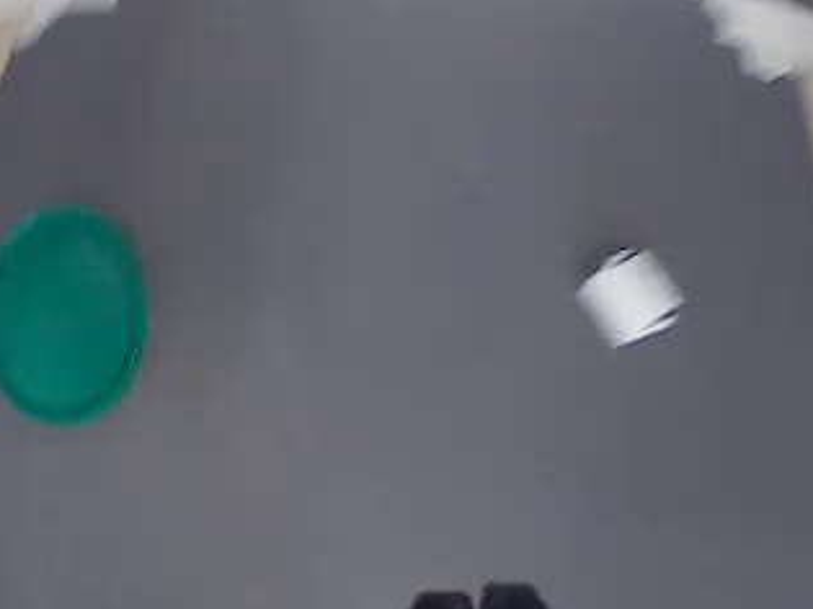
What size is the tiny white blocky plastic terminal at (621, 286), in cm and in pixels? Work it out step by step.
Actual size ≈ 3.1 cm
Opposite edges: (603, 260), (656, 334)
Apparent size = √((656 - 603)² + (334 - 260)²) = 91 px
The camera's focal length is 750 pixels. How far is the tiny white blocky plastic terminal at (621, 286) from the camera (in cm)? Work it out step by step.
Distance = focal length × actual size / apparent size = 750 × 3.1 / 91 = 25.5 cm
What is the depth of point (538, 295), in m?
0.253
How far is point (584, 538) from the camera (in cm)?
22.1
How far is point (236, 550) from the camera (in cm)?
20.2
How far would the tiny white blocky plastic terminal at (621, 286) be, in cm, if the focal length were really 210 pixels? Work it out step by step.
Distance = focal length × actual size / apparent size = 210 × 3.1 / 91 = 7.2 cm
